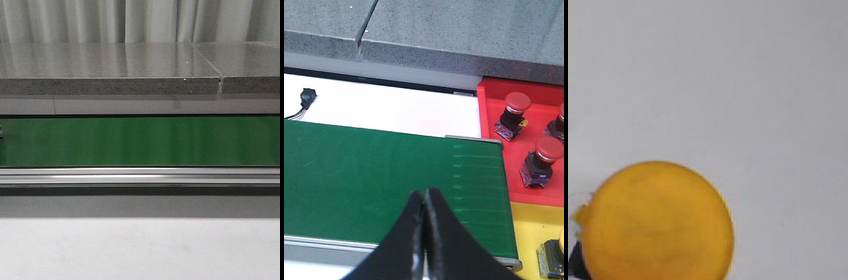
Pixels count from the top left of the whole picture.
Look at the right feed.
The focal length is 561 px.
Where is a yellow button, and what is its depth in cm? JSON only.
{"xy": [657, 236], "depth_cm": 13.9}
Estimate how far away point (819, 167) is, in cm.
23.1
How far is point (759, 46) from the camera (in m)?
0.236
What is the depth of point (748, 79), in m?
0.233
